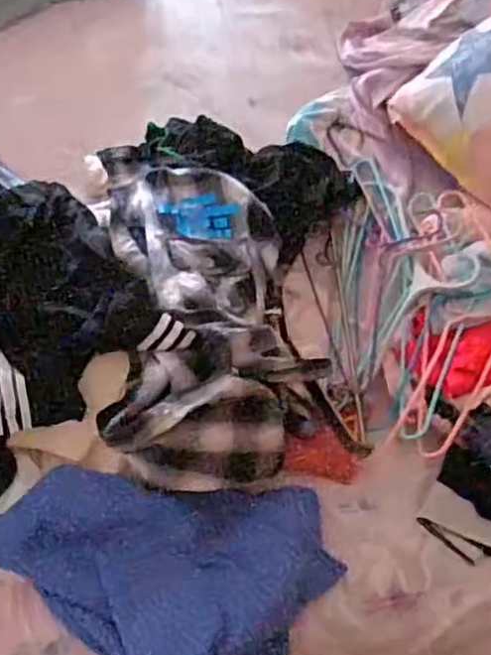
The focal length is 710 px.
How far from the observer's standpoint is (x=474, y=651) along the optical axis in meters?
0.924

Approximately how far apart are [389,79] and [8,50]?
0.696m

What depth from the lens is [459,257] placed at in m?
1.052

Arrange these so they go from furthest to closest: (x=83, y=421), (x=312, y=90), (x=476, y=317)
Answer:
(x=312, y=90) > (x=476, y=317) > (x=83, y=421)

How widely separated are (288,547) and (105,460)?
0.262m

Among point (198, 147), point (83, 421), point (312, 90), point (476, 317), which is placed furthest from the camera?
point (312, 90)

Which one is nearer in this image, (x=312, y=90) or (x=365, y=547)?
(x=365, y=547)

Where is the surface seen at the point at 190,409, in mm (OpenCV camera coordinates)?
(-65, 98, 835)

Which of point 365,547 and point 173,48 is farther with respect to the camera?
point 173,48

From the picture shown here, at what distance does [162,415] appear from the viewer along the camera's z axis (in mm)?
822

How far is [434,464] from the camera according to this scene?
0.961 meters

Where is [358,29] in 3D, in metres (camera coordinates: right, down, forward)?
(0.224, -0.591, 1.437)

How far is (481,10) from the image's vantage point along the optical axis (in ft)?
4.281

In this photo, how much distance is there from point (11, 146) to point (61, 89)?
162 mm

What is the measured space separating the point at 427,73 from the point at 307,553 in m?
0.793

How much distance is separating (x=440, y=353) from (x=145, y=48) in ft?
2.696

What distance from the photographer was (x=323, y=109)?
1.288m

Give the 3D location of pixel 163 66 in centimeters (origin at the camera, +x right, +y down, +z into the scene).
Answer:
(-15.5, -48.8, 134.8)

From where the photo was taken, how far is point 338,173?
123.4 cm

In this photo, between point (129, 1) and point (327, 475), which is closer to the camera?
point (327, 475)

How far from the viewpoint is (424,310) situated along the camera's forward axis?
1.040 meters

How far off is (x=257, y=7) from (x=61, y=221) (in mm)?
747

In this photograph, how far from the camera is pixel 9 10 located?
1350mm
